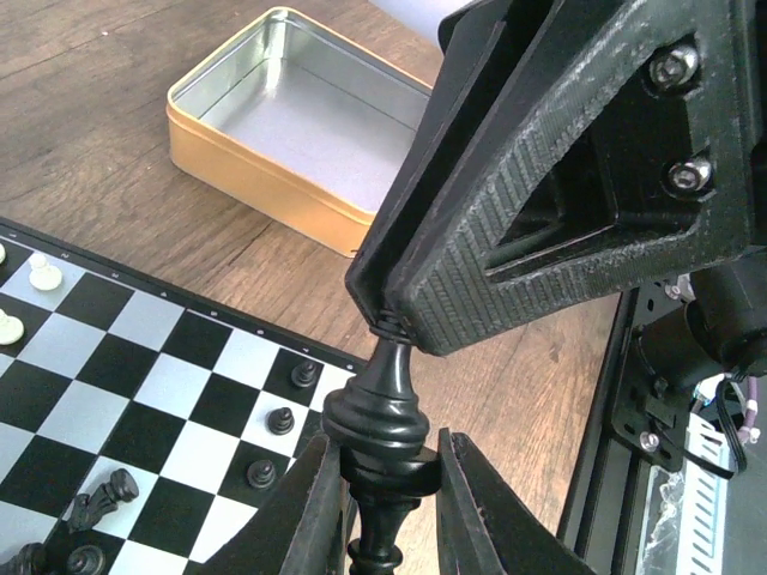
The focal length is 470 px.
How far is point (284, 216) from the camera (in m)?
0.367
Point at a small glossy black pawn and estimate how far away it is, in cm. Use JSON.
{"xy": [84, 557], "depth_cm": 21.6}
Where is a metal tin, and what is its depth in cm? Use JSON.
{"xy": [294, 120], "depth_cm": 43.7}
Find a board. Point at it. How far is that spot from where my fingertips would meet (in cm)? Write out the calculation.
Where the fingertips would meet: pixel (391, 462), depth ≈ 9.5 cm
Board: pixel (134, 374), depth ≈ 26.8 cm
Ahead = object depth - fingertip depth = 26.8 - 9.5 = 17.3 cm
Right of the fingertips ≈ -14.6 cm
Down from the fingertips ≈ 1.3 cm
Distance = √(ahead² + right² + down²) = √(17.3² + (-14.6)² + 1.3²) = 22.7 cm
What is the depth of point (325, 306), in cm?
35.1
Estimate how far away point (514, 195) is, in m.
0.076
